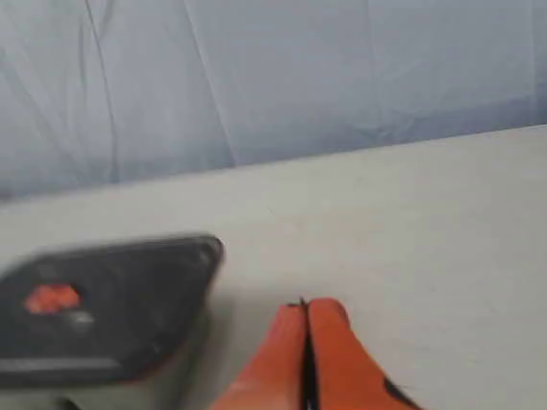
Going 400 mm along the direction the fingers point: short of the lidded box at pixel [100, 317] still? (yes/no)
Answer: No.
Do I correct left or right to get aligned with the lidded box at pixel [100, 317]?
Answer: Left.
